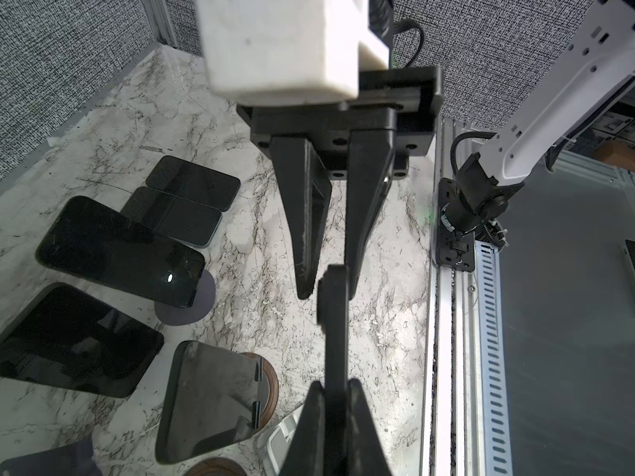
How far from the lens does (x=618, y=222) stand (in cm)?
58.4

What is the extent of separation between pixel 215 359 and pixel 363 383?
0.762ft

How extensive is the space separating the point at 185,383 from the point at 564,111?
44.6 centimetres

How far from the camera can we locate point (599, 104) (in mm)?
277

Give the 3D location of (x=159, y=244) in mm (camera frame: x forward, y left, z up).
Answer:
(327, 187, -8)

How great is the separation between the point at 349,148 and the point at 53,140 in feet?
2.099

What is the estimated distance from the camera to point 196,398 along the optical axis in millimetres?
198

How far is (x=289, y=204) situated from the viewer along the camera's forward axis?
13.7 cm

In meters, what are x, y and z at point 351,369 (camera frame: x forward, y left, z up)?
(0.379, -0.050, -0.179)

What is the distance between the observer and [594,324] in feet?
1.495

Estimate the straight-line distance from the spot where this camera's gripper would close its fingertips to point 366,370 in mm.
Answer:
323

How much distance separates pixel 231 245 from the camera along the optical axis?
448mm

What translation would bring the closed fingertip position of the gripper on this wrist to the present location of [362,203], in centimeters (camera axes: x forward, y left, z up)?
(3.6, -1.8, 6.8)

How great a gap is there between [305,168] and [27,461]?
0.360 metres

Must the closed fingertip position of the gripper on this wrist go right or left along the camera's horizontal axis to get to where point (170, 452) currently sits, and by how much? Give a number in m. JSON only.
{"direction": "left", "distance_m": 0.096}

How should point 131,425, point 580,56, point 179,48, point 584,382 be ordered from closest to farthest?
point 580,56
point 131,425
point 584,382
point 179,48

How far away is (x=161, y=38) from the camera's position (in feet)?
2.336

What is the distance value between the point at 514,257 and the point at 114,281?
2.090 ft

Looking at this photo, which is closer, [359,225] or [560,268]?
[359,225]

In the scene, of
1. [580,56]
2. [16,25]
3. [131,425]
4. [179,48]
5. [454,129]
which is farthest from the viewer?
[179,48]

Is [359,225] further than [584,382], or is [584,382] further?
[584,382]

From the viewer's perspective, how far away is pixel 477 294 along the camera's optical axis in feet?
1.504

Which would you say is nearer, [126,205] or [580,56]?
[580,56]

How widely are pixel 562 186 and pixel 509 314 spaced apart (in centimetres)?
39.0

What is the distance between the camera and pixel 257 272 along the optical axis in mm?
432

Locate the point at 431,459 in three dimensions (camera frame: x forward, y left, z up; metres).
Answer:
(0.343, -0.154, -0.277)

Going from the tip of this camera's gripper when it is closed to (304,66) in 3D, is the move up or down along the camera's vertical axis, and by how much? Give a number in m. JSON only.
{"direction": "up", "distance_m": 0.088}
